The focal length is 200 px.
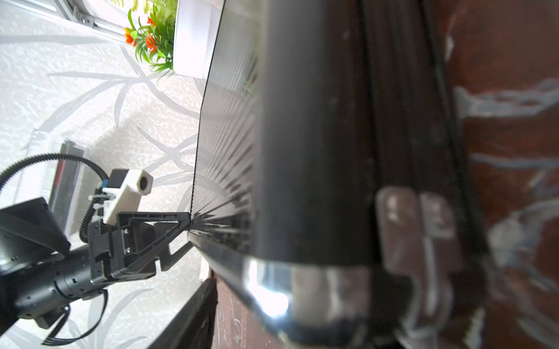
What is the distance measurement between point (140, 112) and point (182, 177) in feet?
0.706

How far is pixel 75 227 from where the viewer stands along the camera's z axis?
0.514 metres

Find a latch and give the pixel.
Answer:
[420,236]

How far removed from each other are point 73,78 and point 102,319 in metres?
0.607

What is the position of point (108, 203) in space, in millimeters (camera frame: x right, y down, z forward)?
(-220, 35, 262)

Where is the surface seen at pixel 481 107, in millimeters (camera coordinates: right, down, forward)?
(66, -20, 62)

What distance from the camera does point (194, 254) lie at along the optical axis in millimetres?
629

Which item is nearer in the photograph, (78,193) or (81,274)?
(81,274)

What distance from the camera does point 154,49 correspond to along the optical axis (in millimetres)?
341

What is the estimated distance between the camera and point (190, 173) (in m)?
0.637

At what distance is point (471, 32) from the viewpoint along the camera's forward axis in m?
0.066

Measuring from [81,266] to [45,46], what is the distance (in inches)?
24.08

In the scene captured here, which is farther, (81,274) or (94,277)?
(81,274)

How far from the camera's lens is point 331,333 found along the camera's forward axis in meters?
0.032

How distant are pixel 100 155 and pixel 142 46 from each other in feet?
1.126

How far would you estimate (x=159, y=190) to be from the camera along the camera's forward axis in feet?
1.965

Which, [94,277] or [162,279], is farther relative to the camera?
[162,279]

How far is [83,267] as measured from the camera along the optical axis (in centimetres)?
22.5
